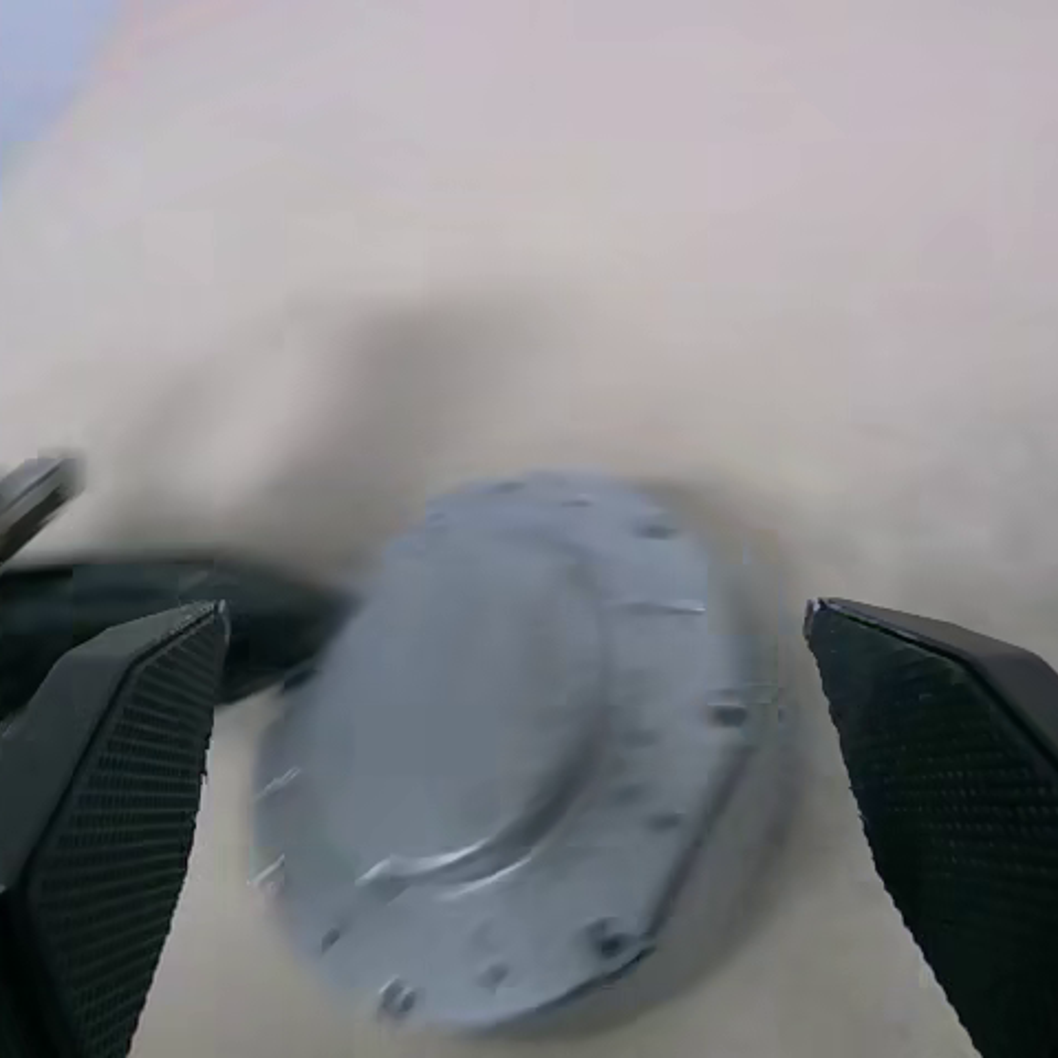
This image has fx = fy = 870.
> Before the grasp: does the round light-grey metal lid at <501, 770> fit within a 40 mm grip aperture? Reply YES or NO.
NO.
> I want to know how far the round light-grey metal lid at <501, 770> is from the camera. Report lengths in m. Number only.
0.127
